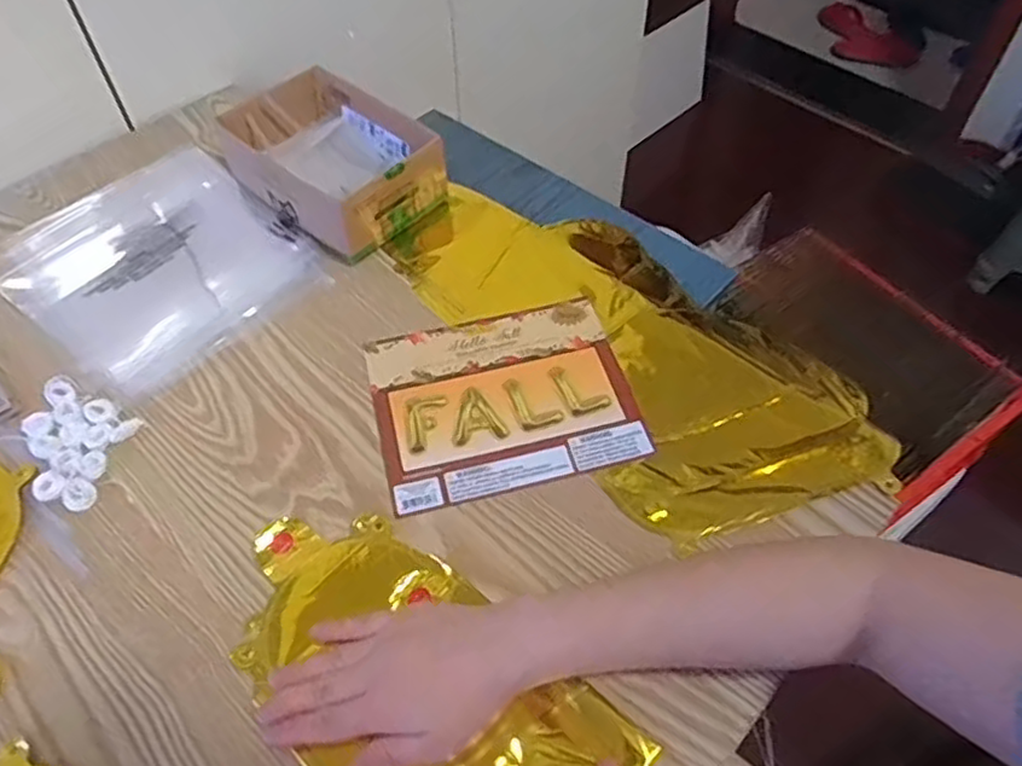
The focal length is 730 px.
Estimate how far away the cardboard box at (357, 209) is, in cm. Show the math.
Edge pixels: (248, 97), (421, 217)
Physical size ~ 19.6 cm
Size in pixels = sqrt((421 - 248)**2 + (217 - 97)**2) = 211 px
Distance = focal length * physical size / size in pixels = 730 * 19.6 / 211 = 67.8 cm
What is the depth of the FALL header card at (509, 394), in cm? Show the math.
Edge pixels: (379, 435), (625, 376)
Physical size ~ 19.4 cm
Size in pixels = sqrt((625 - 379)**2 + (435 - 376)**2) = 253 px
Distance = focal length * physical size / size in pixels = 730 * 19.4 / 253 = 56.0 cm
